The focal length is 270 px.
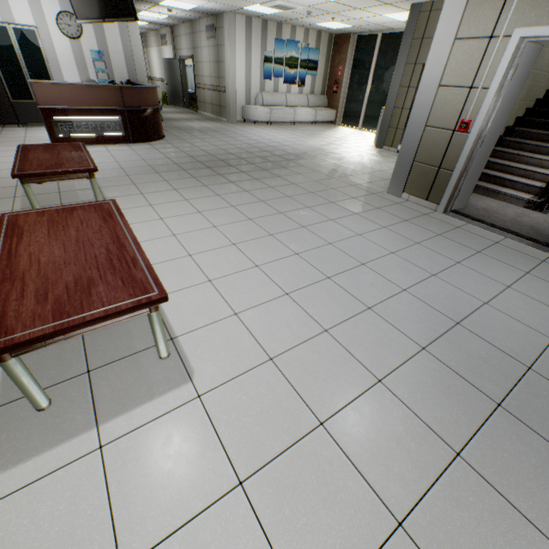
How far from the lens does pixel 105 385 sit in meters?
1.60

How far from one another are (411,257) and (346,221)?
1039mm

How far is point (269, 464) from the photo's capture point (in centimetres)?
133

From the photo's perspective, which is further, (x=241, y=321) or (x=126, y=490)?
(x=241, y=321)

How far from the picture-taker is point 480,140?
371 centimetres

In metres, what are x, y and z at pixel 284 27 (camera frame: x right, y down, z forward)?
(0.38, -9.43, 10.49)

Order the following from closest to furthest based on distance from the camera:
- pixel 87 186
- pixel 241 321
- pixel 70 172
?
pixel 241 321
pixel 70 172
pixel 87 186

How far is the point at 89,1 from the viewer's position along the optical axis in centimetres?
394

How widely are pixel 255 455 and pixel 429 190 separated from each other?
4.51 meters

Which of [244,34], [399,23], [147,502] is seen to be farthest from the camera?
[244,34]

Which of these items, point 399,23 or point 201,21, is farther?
point 201,21

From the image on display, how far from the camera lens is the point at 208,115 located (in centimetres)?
1252

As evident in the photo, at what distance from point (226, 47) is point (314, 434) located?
41.0ft

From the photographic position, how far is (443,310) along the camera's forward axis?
2359mm

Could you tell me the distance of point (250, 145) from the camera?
7.66 metres

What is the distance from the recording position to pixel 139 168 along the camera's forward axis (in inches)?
203

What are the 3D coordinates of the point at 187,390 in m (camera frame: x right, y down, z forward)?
(-0.51, 0.68, 1.61)

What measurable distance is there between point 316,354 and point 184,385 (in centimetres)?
87

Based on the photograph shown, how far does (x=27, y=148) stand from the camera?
374 centimetres

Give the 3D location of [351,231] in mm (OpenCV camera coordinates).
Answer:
(991, -559, 3543)

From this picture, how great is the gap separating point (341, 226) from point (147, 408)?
298 centimetres

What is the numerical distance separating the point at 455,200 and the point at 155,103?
282 inches
